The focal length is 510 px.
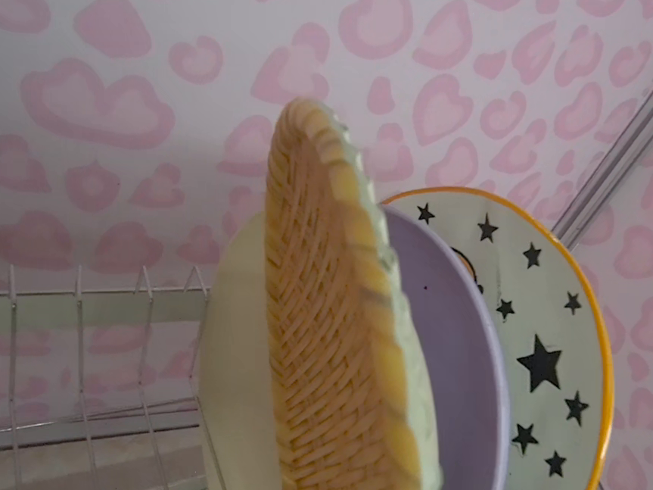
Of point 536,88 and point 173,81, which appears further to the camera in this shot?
point 536,88

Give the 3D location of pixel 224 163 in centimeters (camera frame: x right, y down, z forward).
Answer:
(-8.9, -6.9, 51.8)

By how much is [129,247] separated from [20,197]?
0.305 feet

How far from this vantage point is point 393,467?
74 millimetres

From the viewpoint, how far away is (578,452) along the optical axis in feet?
0.683

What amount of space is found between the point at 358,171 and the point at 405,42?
433 mm

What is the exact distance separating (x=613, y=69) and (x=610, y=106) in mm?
49

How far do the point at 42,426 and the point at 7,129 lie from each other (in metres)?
0.335

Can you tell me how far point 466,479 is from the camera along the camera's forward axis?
0.190 m

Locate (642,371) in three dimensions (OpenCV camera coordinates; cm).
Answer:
(43.5, 16.2, 61.8)

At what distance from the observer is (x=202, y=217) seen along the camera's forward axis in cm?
54.6

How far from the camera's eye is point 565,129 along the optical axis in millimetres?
615

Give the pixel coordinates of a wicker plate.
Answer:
(336, 387)

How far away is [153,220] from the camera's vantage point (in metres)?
0.533

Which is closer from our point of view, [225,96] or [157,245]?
[225,96]

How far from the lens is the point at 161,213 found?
1.743ft

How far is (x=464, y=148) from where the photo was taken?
589mm

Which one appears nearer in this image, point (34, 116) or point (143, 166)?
point (34, 116)
